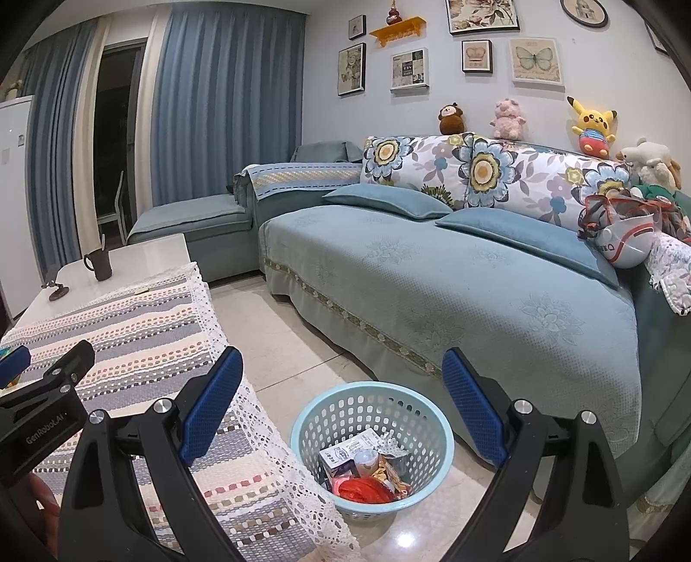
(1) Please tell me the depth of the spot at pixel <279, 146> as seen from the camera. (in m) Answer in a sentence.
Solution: That's 2.346 m.
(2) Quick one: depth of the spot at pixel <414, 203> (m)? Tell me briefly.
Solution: Depth: 1.034 m.
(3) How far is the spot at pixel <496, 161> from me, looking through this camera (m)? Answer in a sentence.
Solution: The spot at pixel <496, 161> sits about 0.877 m away.
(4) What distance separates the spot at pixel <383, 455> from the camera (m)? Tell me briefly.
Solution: 0.431 m or so.
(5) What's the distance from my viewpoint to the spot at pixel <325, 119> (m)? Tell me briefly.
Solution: Somewhere near 2.075 m.
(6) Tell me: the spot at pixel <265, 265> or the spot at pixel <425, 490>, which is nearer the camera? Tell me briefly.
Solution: The spot at pixel <425, 490>, by the look of it.
